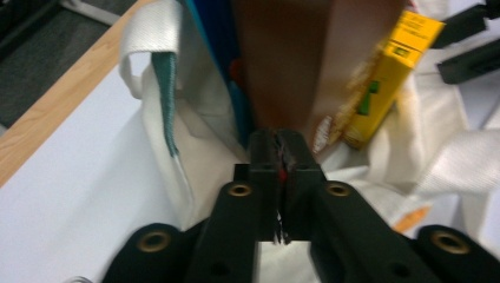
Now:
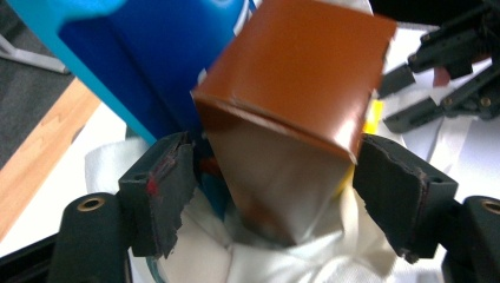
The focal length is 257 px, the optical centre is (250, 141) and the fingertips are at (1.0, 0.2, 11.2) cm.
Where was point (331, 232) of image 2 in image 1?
[355, 167]
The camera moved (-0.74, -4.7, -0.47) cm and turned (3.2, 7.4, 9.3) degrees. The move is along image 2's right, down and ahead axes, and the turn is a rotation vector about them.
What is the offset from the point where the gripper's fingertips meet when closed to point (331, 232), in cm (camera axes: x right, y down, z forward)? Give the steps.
Match in image 1: (355, 167)
Lens distortion: small
Corrected for the turn = (355, 167) rotated by (-3.2, -7.4, -9.3) degrees = (322, 166)
Parallax in y = 166 - 232 = -66 px
Pixels from centre = 166 - 141 = 25 px
Depth = (focal length · move down - pixels from centre · move ahead) / parallax = (257 · (-4.7) - 25 · (-0.47)) / (-66) = (-1207.9 - (-11.75)) / (-66) = -1196.15 / (-66) = 18.1 cm
Right of the camera = (x - centre x) · depth / focal length = (331 - 250) · 18.1 / 257 = 5.7 cm
Down from the camera = (y - centre y) · depth / focal length = (232 - 141) · 18.1 / 257 = 6.4 cm
Offset = (right, down, depth) - fingertips = (5.7, 6.4, 18.1) - (1.0, 0.2, 11.2) = (4.7, 6.2, 6.9) cm
Would closing now pinch that exact spot? no
